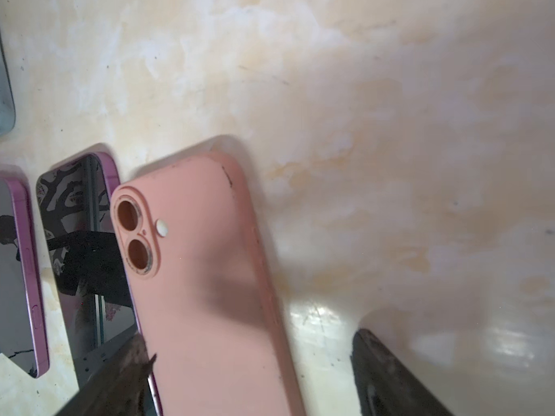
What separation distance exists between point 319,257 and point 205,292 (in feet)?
0.168

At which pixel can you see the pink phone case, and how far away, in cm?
[208,296], 11.6 cm

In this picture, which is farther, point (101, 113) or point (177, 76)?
point (101, 113)

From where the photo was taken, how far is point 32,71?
0.150 metres

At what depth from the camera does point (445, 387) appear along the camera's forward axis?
0.095m

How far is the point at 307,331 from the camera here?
111 millimetres

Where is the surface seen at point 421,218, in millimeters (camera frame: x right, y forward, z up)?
(43, 88, -3)

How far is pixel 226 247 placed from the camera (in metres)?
0.107

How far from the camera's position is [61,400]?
19.9 cm

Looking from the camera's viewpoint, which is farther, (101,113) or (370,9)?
(101,113)

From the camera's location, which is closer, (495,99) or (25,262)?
(495,99)

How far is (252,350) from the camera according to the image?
0.365 ft

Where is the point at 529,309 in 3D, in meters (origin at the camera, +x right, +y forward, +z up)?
(0.068, 0.083, -0.025)

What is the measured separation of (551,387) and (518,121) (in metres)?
0.068

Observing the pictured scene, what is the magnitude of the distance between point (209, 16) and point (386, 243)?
0.102 meters

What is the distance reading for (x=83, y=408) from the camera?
0.201ft

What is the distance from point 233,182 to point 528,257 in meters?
0.089

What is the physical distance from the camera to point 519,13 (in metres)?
0.072
